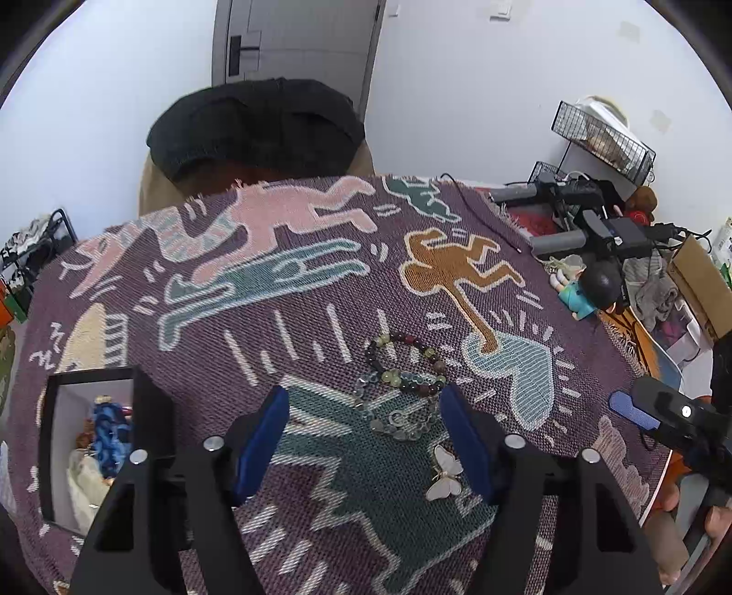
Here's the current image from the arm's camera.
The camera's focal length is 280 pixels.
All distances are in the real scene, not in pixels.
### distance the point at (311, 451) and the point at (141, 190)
23.0 inches

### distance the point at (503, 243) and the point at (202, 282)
16.2 inches

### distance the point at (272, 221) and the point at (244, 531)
13.1 inches

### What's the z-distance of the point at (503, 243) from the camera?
15.3 inches

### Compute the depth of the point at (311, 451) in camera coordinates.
6.9 inches

